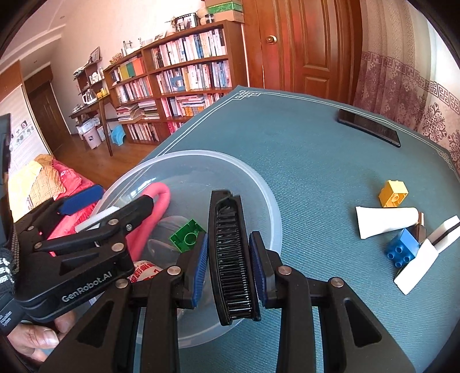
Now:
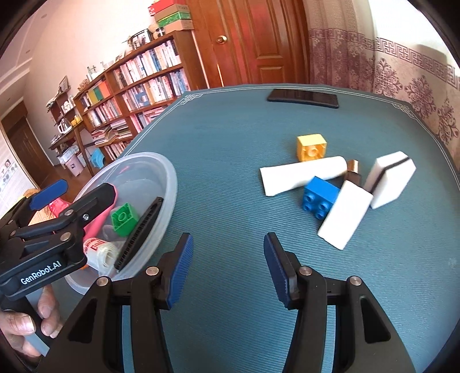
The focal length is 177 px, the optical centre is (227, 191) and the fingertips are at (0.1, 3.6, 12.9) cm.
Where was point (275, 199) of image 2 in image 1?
[365, 242]
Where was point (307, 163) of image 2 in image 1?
[394, 211]
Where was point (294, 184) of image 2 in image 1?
[383, 230]
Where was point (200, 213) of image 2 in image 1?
[297, 247]
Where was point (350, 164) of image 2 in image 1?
[419, 216]
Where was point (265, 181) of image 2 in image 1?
[360, 222]
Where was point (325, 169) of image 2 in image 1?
[405, 218]
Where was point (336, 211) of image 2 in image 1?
[414, 263]
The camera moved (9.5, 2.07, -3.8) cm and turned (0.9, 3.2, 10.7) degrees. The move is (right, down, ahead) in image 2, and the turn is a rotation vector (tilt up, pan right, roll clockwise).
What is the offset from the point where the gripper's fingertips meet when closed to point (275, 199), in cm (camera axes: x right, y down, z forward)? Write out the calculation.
Match in image 1: (365, 242)
Lens distortion: too large to triangulate
Depth by eye ≈ 18.6 cm
Right of the camera ≈ 5.2 cm
Down from the camera ≈ 0.8 cm
From the fingertips = (right, down, depth) − fingertips = (5.2, 0.8, 18.6) − (0.1, 3.6, 12.9) = (5.1, -2.8, 5.7) cm
Would the fingertips close on that exact spot? no
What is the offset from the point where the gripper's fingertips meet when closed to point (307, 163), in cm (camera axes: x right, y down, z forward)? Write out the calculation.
Match in image 1: (394, 211)
Lens distortion: too large to triangulate
Depth by eye ≈ 18.1 cm
Right of the camera ≈ 9.0 cm
Down from the camera ≈ -3.1 cm
From the fingertips = (right, down, depth) − fingertips = (9.0, -3.1, 18.1) − (0.1, 3.6, 12.9) = (8.9, -6.7, 5.2) cm
Would the fingertips close on that exact spot? no
